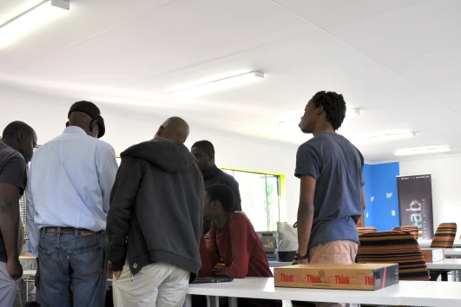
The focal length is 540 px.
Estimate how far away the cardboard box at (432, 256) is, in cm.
356.8
